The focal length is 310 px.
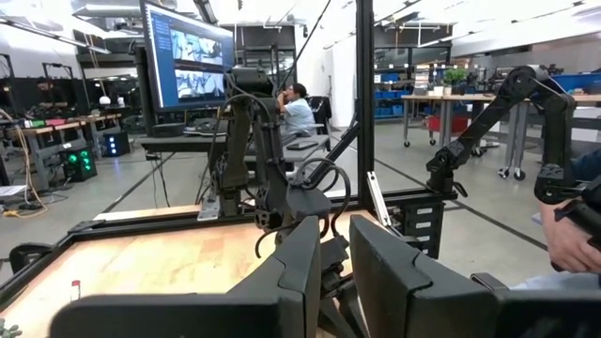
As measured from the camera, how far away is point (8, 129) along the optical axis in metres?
3.50

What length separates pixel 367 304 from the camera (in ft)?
0.28

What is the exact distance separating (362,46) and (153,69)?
2.957 feet

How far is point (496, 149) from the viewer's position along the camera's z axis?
493.2 centimetres

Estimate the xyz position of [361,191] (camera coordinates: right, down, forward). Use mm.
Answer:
(156, 51, 818)

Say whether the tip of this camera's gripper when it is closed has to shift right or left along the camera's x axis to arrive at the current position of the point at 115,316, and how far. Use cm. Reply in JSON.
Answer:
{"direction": "left", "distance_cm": 3.3}

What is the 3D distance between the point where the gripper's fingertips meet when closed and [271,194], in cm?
41.0

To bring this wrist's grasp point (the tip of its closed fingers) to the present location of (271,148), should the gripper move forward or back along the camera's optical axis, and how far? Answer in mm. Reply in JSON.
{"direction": "forward", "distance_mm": 405}

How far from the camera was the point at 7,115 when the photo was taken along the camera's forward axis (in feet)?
11.49

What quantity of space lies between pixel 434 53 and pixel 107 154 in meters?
6.18

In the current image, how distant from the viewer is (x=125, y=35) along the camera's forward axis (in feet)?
17.50

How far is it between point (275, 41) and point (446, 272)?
19.405 feet

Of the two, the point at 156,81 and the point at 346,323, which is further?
the point at 156,81

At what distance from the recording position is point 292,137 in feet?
5.22

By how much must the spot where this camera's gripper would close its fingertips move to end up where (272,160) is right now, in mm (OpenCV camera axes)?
(-61, -39, 405)

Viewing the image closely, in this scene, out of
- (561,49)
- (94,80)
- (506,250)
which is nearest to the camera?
(506,250)

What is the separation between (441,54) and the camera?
18.371 ft

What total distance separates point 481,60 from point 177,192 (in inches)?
219.29

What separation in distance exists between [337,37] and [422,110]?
2.07 metres

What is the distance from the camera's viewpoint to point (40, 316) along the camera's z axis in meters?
0.46

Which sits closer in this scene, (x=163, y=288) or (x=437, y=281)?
(x=437, y=281)

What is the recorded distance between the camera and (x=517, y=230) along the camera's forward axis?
2325 millimetres

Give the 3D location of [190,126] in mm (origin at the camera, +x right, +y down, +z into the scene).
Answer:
(-541, -220, 1454)

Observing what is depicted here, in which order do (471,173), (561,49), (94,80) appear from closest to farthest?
1. (471,173)
2. (561,49)
3. (94,80)

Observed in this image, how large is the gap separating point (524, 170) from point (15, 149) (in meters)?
6.16

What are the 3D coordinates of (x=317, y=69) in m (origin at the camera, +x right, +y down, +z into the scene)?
(0.270, -1.858, 5.525)

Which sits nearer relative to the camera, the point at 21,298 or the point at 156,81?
the point at 21,298
